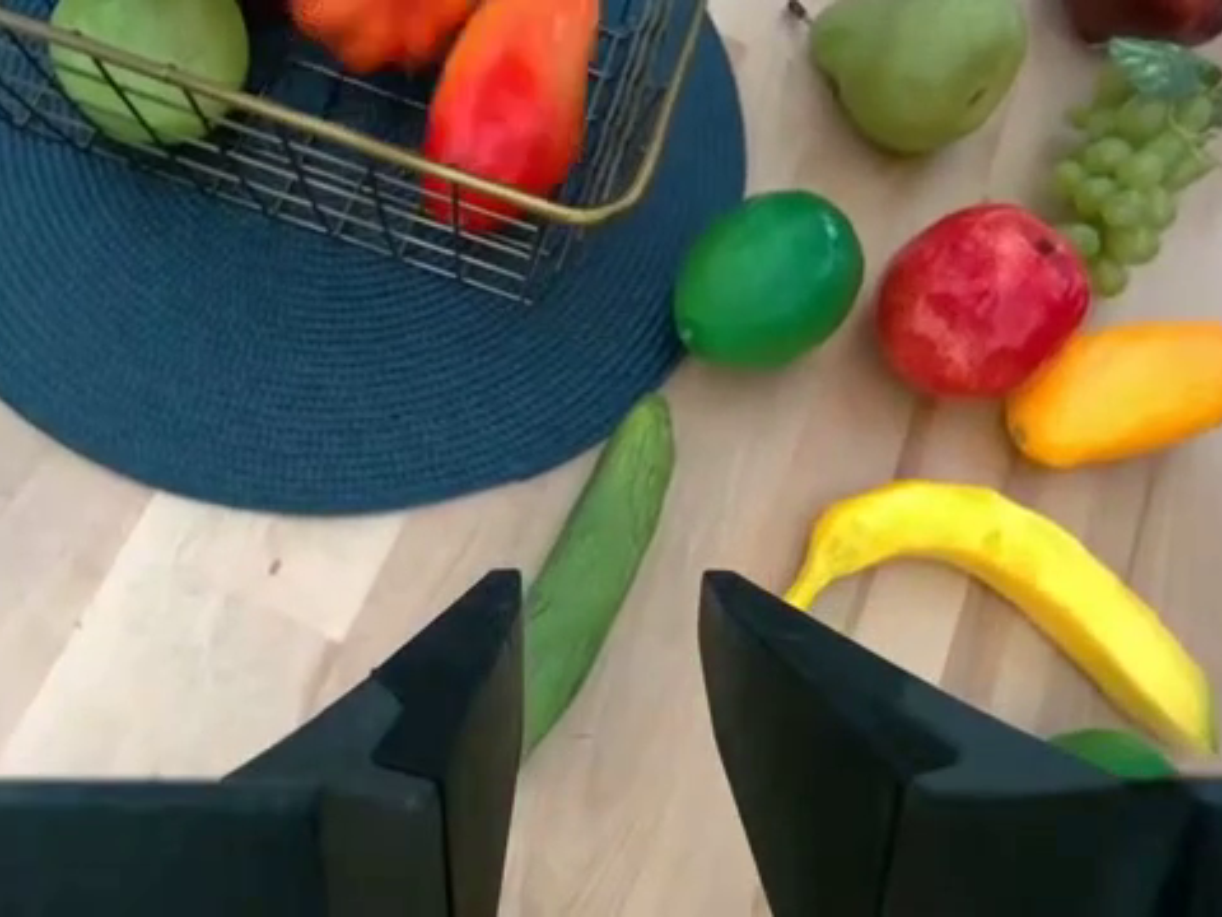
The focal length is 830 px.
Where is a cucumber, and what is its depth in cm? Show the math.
Position in the image: (586, 576)
Edges: (551, 556), (624, 592)
Size in pixels = sqrt((624 - 551)^2 + (592 - 556)^2) = 81 px
Real size ≈ 3.0 cm
Depth = focal length * real size / size in pixels = 830 * 3.0 / 81 = 30.7 cm
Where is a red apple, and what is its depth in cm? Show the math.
Position in the image: (981, 289)
Edges: (914, 239), (1038, 364)
Size in pixels = sqrt((1038 - 914)^2 + (364 - 239)^2) = 176 px
Real size ≈ 7.0 cm
Depth = focal length * real size / size in pixels = 830 * 7.0 / 176 = 33.0 cm
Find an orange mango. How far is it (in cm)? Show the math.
Position in the image: (1141, 383)
Edges: (1119, 327), (1146, 452)
Size in pixels = sqrt((1146 - 1119)^2 + (452 - 327)^2) = 128 px
Real size ≈ 5.4 cm
Depth = focal length * real size / size in pixels = 830 * 5.4 / 128 = 35.0 cm
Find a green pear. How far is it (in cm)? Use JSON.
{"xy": [920, 59], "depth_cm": 35.3}
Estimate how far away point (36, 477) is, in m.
0.32
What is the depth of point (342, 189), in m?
0.36
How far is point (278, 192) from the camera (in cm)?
35.0
